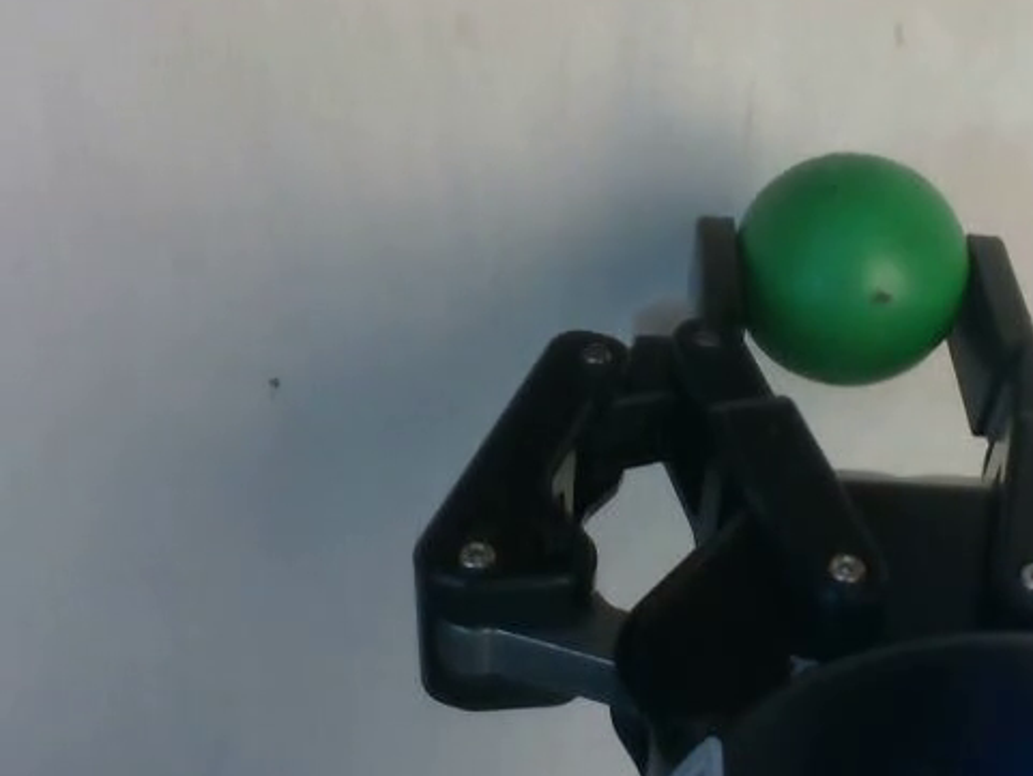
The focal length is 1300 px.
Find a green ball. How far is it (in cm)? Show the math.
Location: (851, 243)
Opposite edges: (847, 153), (862, 384)
Apparent span = √((862 − 847)² + (384 − 153)²) = 231 px
Actual span ≈ 3.8 cm
Distance = focal length × actual span / apparent span = 1300 × 3.8 / 231 = 21.4 cm
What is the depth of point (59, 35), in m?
0.268
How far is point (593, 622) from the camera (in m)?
0.154
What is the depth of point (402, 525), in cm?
34.3
